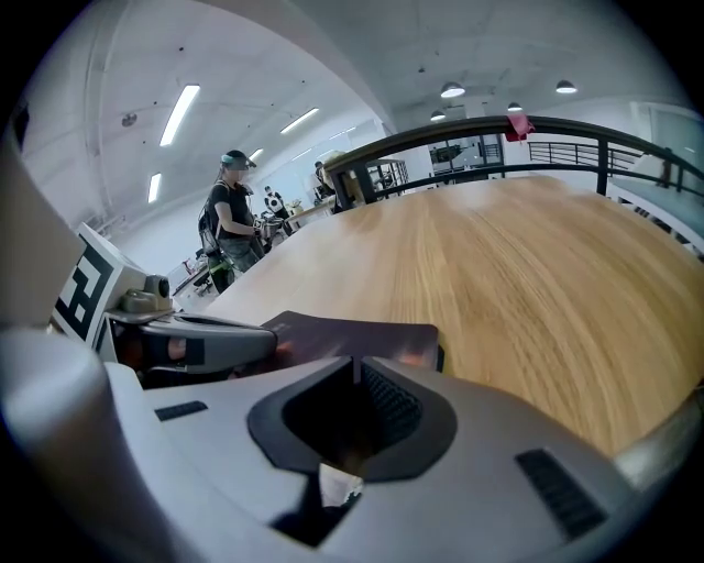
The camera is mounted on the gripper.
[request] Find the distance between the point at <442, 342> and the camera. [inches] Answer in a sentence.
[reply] From the viewpoint of this photo, the point at <442, 342> is 4.8 inches away.
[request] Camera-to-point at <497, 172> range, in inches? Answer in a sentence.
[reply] The range from the camera to the point at <497, 172> is 22.4 inches.
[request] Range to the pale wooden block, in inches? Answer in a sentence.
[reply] I'd need a view that shows the pale wooden block, and this one doesn't.
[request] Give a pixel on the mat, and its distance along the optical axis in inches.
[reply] <352, 332>, 6.0 inches
